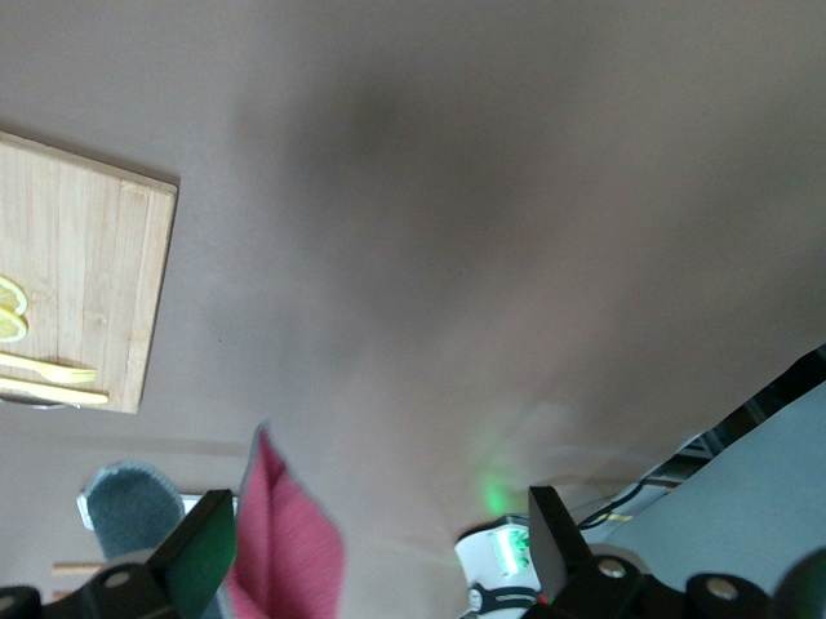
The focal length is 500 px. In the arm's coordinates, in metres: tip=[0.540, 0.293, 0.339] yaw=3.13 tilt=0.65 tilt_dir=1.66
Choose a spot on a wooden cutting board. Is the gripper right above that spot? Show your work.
Wooden cutting board: at (84, 222)
Going straight down, the gripper lands at: (365, 103)
Offset right in the image ≈ -0.252 m
Offset up in the image ≈ -0.084 m
Image right, in the arm's axes = (cos(yaw), sin(yaw)) = (cos(3.13), sin(3.13)) = (-1.000, 0.012)
Image up, in the arm's axes = (-sin(yaw), cos(yaw)) = (-0.012, -1.000)
Move = offset right · image right + offset up · image up = -0.252 · (-1.000, 0.012) + (-0.084) · (-0.012, -1.000) = (0.253, 0.081) m
Goal = tip + move = (0.540, 0.293) + (0.253, 0.081) = (0.793, 0.374) m
Distance to move = √(0.253² + 0.081²) = 0.266 m
Lined up (within 0.02 m)? 0.266 ≥ 0.02, so no
